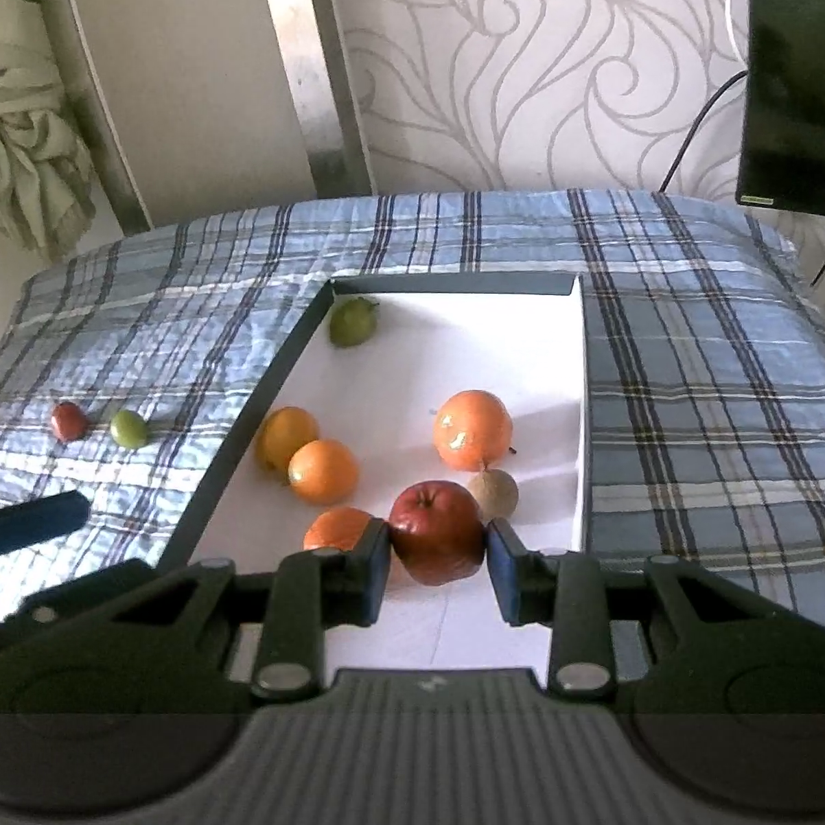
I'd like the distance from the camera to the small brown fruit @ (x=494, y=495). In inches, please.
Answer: 8.6in
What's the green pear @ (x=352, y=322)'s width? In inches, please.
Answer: 1.3in
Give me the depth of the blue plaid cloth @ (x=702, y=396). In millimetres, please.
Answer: 273mm
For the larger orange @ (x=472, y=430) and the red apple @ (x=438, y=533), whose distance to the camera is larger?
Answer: the larger orange
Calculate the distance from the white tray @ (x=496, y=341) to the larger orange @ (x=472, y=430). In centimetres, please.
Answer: 10.4cm
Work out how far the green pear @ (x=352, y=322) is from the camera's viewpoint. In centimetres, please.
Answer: 33.8cm
